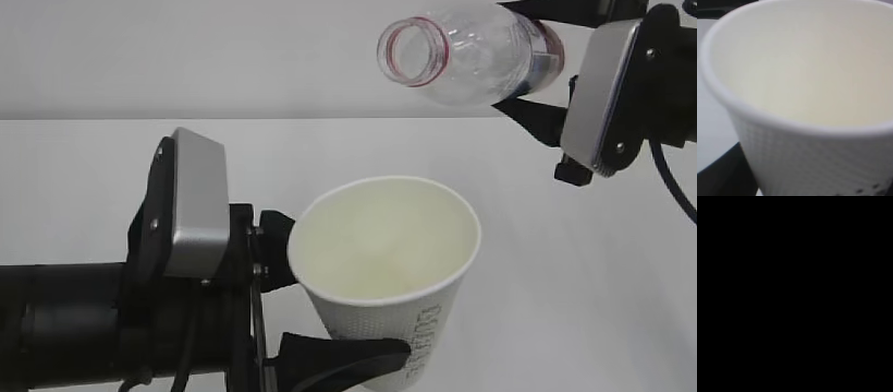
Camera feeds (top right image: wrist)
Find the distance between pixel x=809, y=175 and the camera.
6.3 cm

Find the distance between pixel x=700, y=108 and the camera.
45.2 cm

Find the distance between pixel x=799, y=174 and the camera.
6.4 cm

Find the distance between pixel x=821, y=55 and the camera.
10.9 cm

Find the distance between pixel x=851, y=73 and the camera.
10.8 cm

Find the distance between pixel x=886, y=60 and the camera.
9.3 cm

